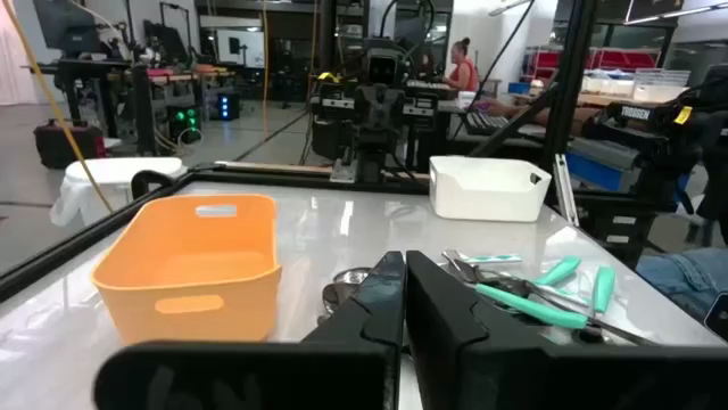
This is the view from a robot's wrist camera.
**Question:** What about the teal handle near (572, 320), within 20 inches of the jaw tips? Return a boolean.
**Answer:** true

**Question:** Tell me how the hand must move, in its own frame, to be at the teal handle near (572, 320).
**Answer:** 7.4 inches to the right, 6.6 inches down, 7.9 inches forward

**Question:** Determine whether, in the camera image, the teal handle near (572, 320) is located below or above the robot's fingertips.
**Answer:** below

